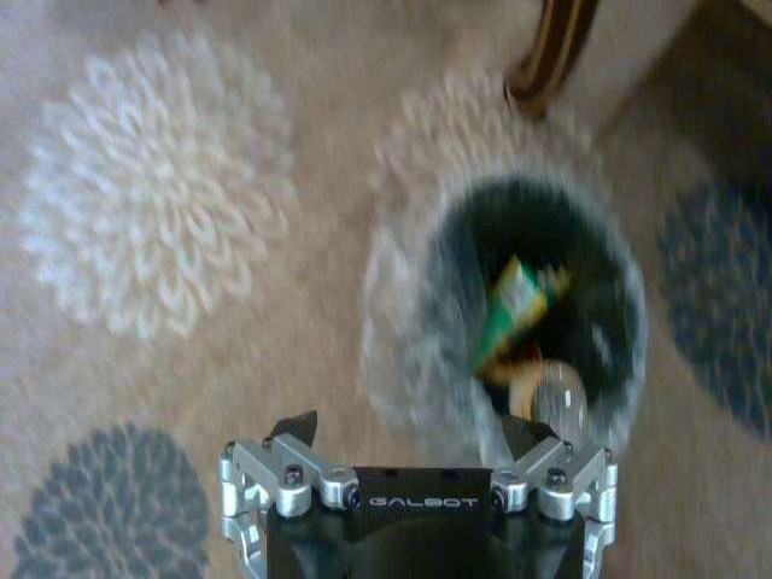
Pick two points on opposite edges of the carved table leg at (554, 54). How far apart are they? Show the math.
Physical size ≈ 9.1 cm
Endpoints: (532, 43), (575, 64)
Size in the image = sqrt((575 - 532)^2 + (64 - 43)^2) = 48 px
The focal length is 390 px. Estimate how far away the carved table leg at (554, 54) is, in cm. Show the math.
Distance = focal length * physical size / size in the image = 390 * 9.1 / 48 = 73.9 cm
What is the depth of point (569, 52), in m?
0.666
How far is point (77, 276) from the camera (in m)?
0.655
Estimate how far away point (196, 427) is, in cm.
60.2
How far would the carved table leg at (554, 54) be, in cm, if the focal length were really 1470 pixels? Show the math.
Distance = focal length * physical size / size in the image = 1470 * 9.1 / 48 = 278.7 cm
